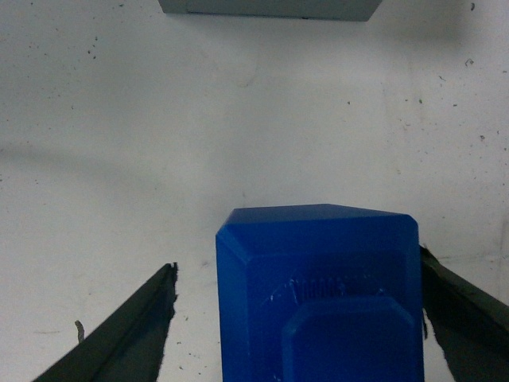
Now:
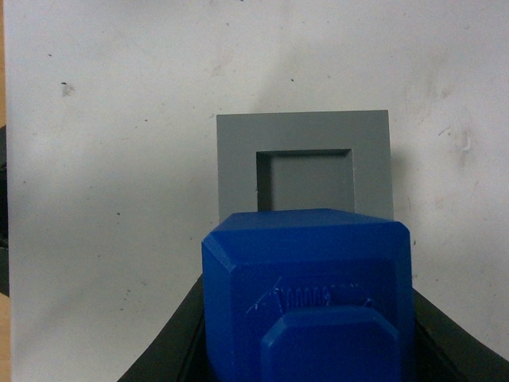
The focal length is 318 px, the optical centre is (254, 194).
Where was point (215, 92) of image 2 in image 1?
out of view
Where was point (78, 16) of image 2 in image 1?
out of view
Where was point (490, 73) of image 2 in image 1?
out of view
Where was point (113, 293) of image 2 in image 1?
out of view
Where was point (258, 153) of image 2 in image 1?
out of view
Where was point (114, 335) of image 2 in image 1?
out of view
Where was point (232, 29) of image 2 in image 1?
out of view
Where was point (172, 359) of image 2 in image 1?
on the gripper
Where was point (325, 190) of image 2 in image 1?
out of view
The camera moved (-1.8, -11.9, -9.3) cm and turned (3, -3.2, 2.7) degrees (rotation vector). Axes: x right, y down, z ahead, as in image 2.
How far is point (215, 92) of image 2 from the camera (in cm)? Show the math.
Same point in image 1: out of view, so can't triangulate
Depth by eye: about 24.1 cm
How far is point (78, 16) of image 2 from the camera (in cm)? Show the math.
Same point in image 1: out of view, so can't triangulate
Depth by eye: about 24.2 cm
